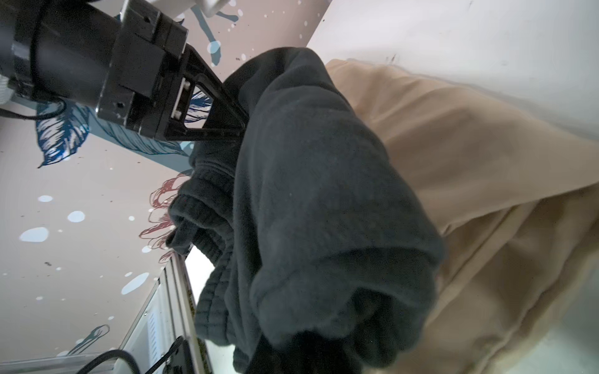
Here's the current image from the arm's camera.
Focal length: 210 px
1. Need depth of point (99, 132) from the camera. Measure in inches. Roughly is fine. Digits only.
15
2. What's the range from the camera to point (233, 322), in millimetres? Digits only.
100
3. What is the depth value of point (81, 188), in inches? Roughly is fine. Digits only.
15
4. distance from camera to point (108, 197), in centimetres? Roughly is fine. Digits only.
42
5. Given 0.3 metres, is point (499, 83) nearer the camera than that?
Yep.
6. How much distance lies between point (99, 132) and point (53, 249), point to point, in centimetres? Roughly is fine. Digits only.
23
